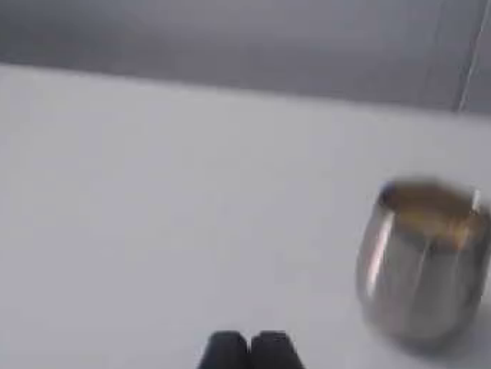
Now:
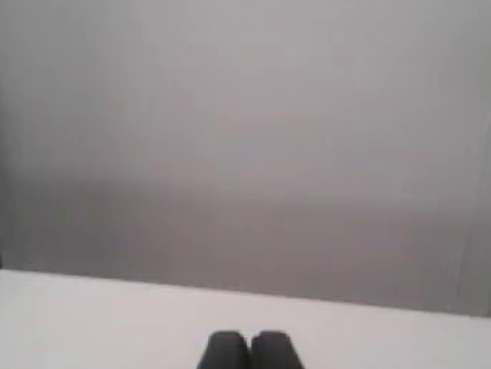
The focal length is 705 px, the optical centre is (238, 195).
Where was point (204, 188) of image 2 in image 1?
[174, 30]
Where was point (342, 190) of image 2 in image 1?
[308, 33]
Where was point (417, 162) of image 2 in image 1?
[380, 6]
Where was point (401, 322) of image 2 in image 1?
[359, 108]
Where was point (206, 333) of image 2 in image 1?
[179, 112]
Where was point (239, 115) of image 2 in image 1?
out of view
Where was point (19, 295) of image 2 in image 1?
out of view
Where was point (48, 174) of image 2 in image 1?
[18, 12]
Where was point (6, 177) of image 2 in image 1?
out of view
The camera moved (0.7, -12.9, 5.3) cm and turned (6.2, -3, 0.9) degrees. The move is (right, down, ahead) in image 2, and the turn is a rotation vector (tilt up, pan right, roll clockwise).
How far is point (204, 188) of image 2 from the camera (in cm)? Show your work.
Match in image 1: (174, 30)
Lens distortion: small
With the camera's turn undone = (174, 30) rotated by (-6.2, 3, -0.9) degrees = (210, 110)
Parallax in y = 110 - 188 = -78 px
Pixels from centre = 110 - 195 = -85 px
Depth = (focal length · move down - pixels from centre · move ahead) / parallax = (705 · (-12.9) - (-85) · 5.3) / (-78) = (-9094.5 - (-450.5)) / (-78) = -8644 / (-78) = 110.8 cm
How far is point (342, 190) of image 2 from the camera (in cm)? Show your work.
Match in image 1: (308, 33)
Lens distortion: small
With the camera's turn undone = (308, 33) rotated by (-6.2, 3, -0.9) degrees = (342, 110)
Parallax in y = 110 - 190 = -80 px
Pixels from centre = 110 - 195 = -85 px
Depth = (focal length · move down - pixels from centre · move ahead) / parallax = (705 · (-12.9) - (-85) · 5.3) / (-80) = (-9094.5 - (-450.5)) / (-80) = -8644 / (-80) = 108.0 cm
